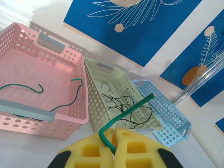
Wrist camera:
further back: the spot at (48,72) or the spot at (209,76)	spot at (209,76)
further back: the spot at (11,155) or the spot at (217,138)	spot at (217,138)
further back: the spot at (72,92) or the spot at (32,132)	spot at (72,92)
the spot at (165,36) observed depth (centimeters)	61
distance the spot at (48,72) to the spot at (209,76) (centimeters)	86
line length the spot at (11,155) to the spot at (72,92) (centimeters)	20
